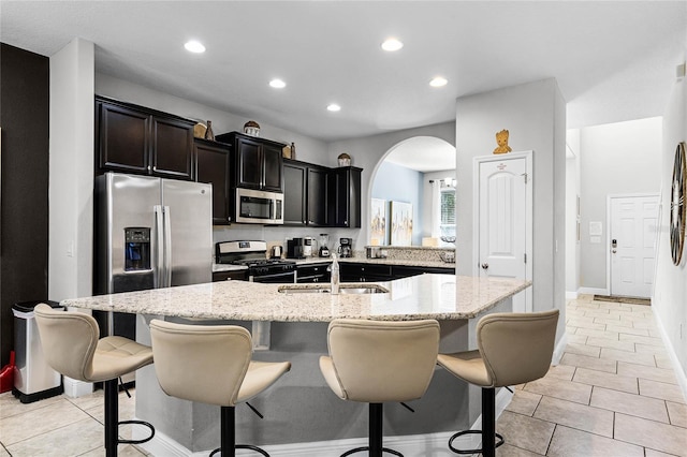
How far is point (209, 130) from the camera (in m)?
4.514
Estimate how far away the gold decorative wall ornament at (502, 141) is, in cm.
405.1
